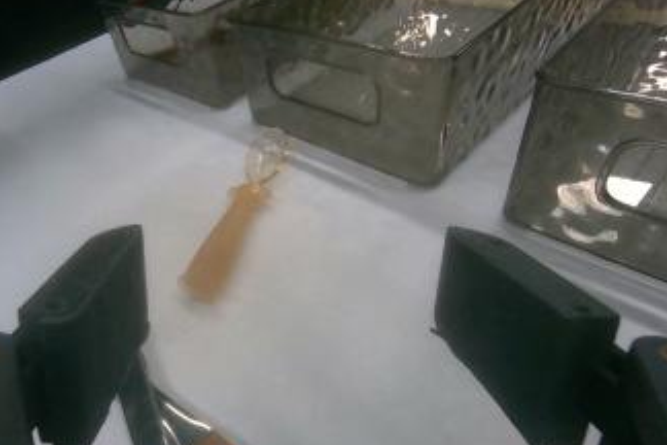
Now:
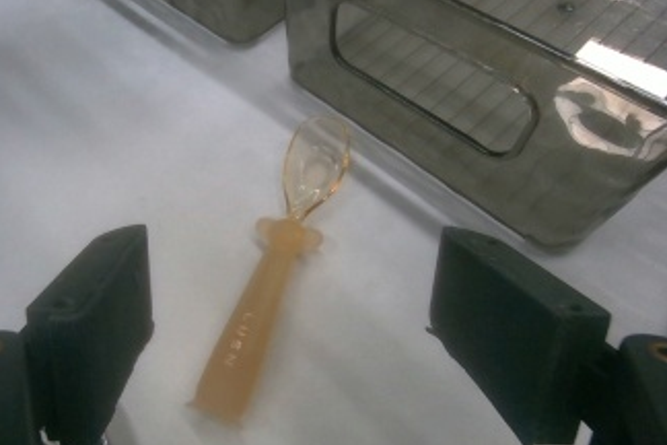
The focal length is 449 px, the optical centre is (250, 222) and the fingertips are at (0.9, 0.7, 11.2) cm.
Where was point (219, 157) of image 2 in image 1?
[202, 165]
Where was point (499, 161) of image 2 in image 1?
[373, 129]
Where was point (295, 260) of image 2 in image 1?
[252, 211]
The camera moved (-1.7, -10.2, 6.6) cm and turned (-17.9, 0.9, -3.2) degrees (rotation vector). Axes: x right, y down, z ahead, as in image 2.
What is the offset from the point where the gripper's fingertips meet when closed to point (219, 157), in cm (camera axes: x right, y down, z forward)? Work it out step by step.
Same point in image 1: (202, 165)
Lens distortion: small
Without the rotation = (202, 165) rotated by (17.9, -0.9, 3.2) degrees = (198, 8)
Parallax in y = 8 - 157 = -149 px
Pixels from centre = 8 - 222 = -214 px
Depth = (focal length * move down - pixels from centre * move ahead) / parallax = (449 * (-10.2) - (-214) * 6.6) / (-149) = (-4579.8 - (-1412.4)) / (-149) = -3167.4 / (-149) = 21.3 cm
Right of the camera = (x - centre x) * depth / focal length = (219 - 250) * 21.3 / 449 = -1.5 cm
Down from the camera = (y - centre y) * depth / focal length = (157 - 222) * 21.3 / 449 = -3.1 cm
From the fingertips = (right, down, depth) - fingertips = (-1.5, -3.1, 21.3) - (0.9, 0.7, 11.2) = (-2.4, -3.8, 10.1) cm
If I closed now, would that point be between the fingertips? no
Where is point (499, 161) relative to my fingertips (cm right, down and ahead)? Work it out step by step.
Same point in image 1: (373, 129)
Lens distortion: small
Without the rotation = (373, 129) rotated by (17.9, -0.9, 3.2) degrees = (390, -24)
Parallax in y = -24 - 161 = -185 px
Pixels from centre = -24 - 222 = -246 px
Depth = (focal length * move down - pixels from centre * move ahead) / parallax = (449 * (-10.2) - (-246) * 6.6) / (-185) = (-4579.8 - (-1623.6)) / (-185) = -2956.2 / (-185) = 16.0 cm
Right of the camera = (x - centre x) * depth / focal length = (499 - 250) * 16.0 / 449 = 8.9 cm
Down from the camera = (y - centre y) * depth / focal length = (161 - 222) * 16.0 / 449 = -2.2 cm
From the fingertips = (right, down, depth) - fingertips = (8.9, -2.2, 16.0) - (0.9, 0.7, 11.2) = (8.0, -2.9, 4.8) cm
If I closed now, would that point be between the fingertips? no
